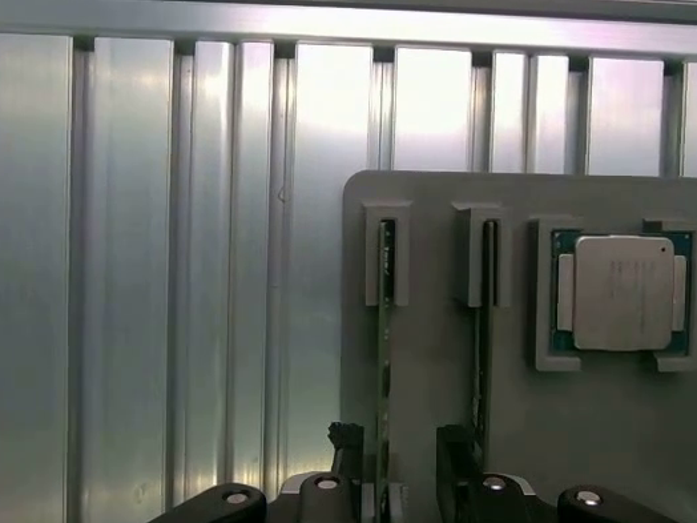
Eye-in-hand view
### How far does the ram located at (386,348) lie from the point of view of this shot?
Maybe 19.5 cm.

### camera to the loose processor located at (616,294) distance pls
That's 18.9 cm.

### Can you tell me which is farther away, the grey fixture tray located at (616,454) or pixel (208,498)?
The grey fixture tray located at (616,454) is the farther one.

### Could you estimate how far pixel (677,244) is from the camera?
Roughly 19.0 cm.

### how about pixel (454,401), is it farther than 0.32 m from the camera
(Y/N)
N

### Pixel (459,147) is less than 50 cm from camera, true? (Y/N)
Y

